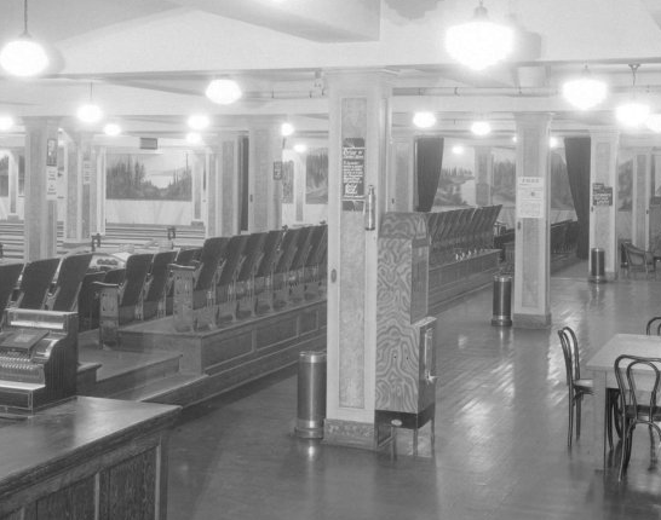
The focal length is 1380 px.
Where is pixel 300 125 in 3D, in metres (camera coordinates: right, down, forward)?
(-0.48, -2.13, 22.14)

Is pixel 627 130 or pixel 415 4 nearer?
pixel 415 4

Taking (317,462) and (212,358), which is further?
(212,358)

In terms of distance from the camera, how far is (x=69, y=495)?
17.2 ft

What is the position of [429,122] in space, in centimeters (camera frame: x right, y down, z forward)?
(131, -183, 1889)

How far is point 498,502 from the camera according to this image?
7932 millimetres

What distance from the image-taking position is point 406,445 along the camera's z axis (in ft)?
31.3

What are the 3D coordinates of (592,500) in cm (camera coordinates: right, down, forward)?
(151, 139, 802)

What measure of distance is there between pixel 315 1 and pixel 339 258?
2.06 m

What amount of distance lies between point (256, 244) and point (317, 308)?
1.63 meters

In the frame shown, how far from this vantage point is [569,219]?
3218cm

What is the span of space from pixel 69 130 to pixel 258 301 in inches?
479

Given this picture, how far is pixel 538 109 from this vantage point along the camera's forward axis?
53.2 feet

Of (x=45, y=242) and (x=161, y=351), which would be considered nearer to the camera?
(x=161, y=351)

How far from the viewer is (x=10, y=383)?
5823mm

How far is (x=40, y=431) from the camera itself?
5.46 m

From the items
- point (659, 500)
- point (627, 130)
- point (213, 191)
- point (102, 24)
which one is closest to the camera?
point (659, 500)

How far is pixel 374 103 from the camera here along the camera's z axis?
9516 millimetres

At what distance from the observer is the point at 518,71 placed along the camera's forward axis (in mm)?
12032

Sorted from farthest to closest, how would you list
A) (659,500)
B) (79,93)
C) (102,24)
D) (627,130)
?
(627,130)
(79,93)
(102,24)
(659,500)

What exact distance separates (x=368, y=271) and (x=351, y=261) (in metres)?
0.15

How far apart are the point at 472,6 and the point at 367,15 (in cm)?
67

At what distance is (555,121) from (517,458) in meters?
11.8
